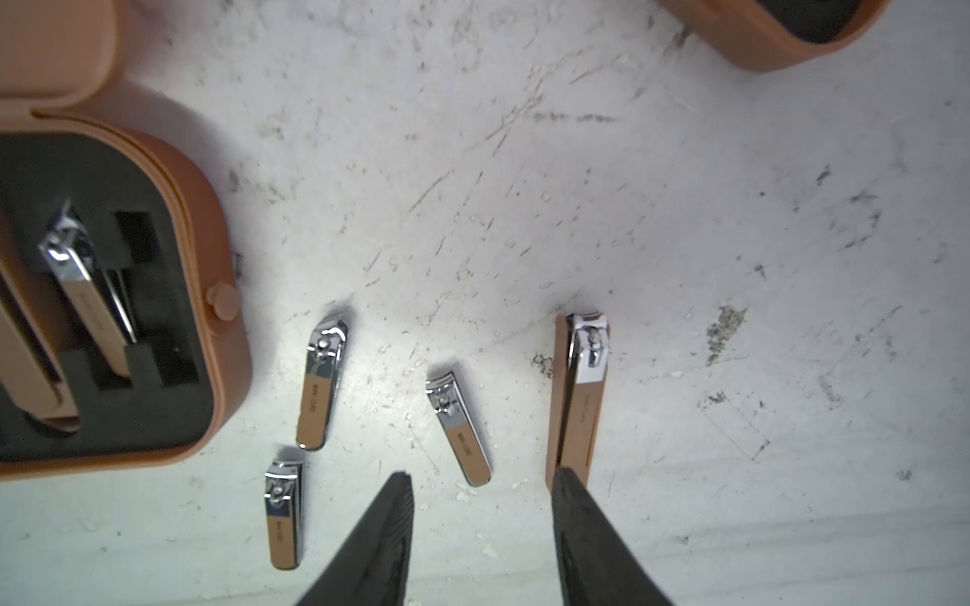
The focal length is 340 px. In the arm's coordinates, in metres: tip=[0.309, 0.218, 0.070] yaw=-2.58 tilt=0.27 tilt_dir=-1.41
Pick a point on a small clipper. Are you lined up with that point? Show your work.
Small clipper: pixel (442, 390)
Spot straight below the gripper: (468, 396)
Offset right in the picture ~ -0.011 m
Offset up in the picture ~ 0.007 m
Picture right, in the arm's axes = (cos(yaw), sin(yaw)) = (cos(-2.58), sin(-2.58)) = (-0.846, -0.533)
Picture up, in the arm's axes = (-sin(yaw), cos(yaw)) = (0.533, -0.846)
Move = offset right * picture right + offset up * picture up = -0.011 * (-0.846, -0.533) + 0.007 * (0.533, -0.846) = (0.013, 0.000) m
New position = tip + move = (0.309, 0.218) + (0.013, 0.000) = (0.322, 0.218) m
Length of the move = sqrt(0.013**2 + 0.000**2) = 0.013 m
Lined up (within 0.02 m)? 0.013 < 0.02, so yes
